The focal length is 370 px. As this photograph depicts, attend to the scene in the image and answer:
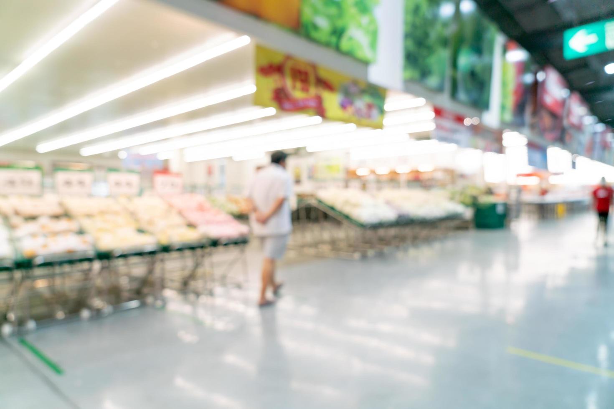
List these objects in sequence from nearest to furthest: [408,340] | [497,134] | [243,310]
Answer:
[408,340]
[243,310]
[497,134]

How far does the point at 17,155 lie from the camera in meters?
17.8

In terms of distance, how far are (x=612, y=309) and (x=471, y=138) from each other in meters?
5.80

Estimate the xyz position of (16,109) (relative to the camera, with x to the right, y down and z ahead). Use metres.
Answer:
(-8.31, -2.73, 10.52)

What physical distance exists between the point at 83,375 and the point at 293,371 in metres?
1.42

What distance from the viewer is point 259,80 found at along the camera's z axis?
4371 millimetres

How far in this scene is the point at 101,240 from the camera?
3.82 meters

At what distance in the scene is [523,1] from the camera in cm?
714

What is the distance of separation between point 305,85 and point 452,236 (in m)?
7.32

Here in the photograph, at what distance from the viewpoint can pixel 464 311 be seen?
12.5ft

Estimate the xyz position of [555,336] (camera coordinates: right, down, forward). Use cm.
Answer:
(214, 114, 317)

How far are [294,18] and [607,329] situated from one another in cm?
480

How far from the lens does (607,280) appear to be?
5.29 metres

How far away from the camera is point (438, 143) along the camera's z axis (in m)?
14.8

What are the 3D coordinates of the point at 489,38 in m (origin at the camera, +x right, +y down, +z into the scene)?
(4.66, -4.24, 9.38)

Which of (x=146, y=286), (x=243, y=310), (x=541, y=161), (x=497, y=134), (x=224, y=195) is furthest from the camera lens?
(x=541, y=161)

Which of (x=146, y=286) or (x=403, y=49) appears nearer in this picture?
(x=146, y=286)

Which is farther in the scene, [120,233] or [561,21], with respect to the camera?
[120,233]

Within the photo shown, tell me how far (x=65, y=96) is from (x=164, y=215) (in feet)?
22.7

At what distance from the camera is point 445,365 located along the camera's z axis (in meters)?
2.61

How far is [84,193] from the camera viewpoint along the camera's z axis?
4527 mm

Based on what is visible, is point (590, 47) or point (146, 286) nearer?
point (590, 47)

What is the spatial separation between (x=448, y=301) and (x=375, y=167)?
44.7ft
